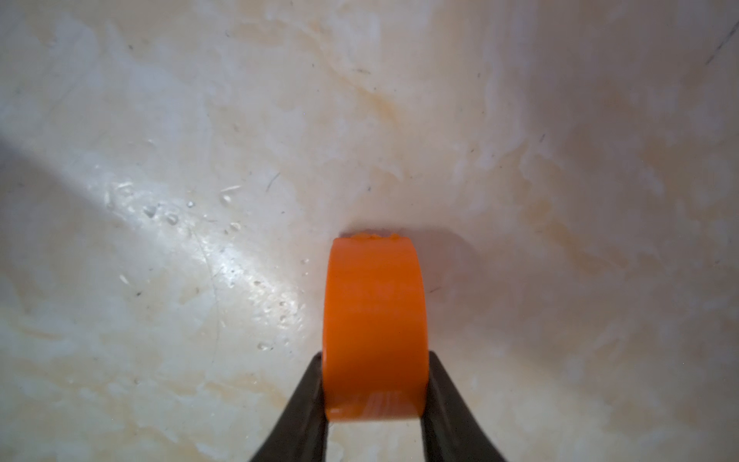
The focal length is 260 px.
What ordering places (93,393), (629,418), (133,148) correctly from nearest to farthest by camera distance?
(133,148) < (93,393) < (629,418)

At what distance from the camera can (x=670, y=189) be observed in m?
0.12

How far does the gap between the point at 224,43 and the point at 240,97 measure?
1.7 centimetres

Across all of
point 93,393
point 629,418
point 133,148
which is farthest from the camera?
point 629,418

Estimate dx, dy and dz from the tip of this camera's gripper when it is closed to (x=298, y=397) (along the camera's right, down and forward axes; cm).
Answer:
(-2.2, -0.6, -2.2)

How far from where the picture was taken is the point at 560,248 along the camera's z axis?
121 mm

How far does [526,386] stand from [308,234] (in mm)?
136

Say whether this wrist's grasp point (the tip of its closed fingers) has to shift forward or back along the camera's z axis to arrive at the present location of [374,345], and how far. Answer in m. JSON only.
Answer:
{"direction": "back", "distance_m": 0.017}

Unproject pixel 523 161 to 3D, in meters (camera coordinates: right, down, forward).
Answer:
(0.064, -0.026, 0.110)

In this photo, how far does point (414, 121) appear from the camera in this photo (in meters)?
0.10

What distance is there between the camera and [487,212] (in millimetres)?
114

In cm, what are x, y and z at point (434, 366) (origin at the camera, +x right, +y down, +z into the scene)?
(2.1, 4.3, 8.6)

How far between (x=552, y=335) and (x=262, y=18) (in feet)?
0.60

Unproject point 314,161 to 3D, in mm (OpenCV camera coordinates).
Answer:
(-23, -24, 103)

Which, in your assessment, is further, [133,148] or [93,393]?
[93,393]

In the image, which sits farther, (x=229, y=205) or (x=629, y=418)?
(x=629, y=418)

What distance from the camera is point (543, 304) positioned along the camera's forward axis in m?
0.13

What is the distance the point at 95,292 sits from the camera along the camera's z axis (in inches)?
4.21

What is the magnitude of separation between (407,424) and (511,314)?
7.6cm

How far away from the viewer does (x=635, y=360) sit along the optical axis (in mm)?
140

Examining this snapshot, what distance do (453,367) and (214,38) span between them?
0.544ft

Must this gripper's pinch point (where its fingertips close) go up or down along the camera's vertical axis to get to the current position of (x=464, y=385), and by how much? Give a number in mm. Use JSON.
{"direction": "down", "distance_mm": 26}

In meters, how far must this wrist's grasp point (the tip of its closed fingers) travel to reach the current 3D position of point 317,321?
0.04

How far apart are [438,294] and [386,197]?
5.0cm

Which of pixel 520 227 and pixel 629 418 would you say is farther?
pixel 629 418

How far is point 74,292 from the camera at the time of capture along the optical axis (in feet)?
0.35

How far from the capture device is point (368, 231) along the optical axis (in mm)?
111
